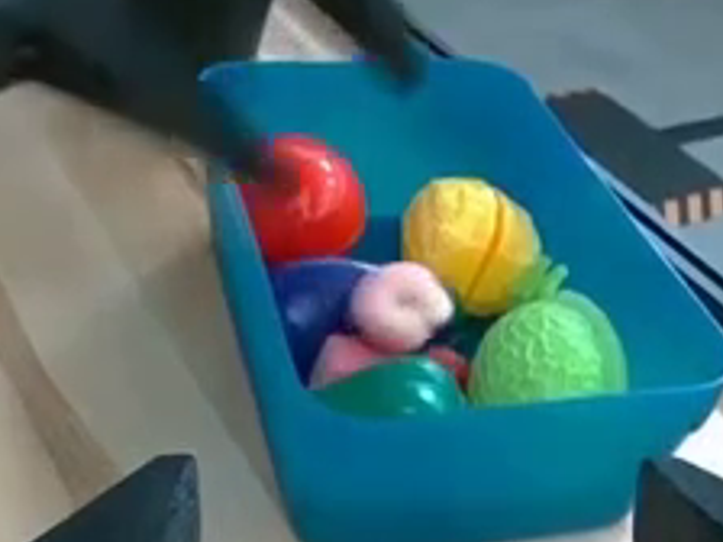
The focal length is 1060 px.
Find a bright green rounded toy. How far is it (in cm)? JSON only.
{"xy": [550, 356], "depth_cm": 31.2}
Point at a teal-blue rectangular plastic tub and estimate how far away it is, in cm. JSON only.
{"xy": [505, 472], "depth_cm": 28.3}
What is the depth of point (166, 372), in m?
0.350
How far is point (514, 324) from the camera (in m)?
0.325
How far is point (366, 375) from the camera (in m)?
0.303
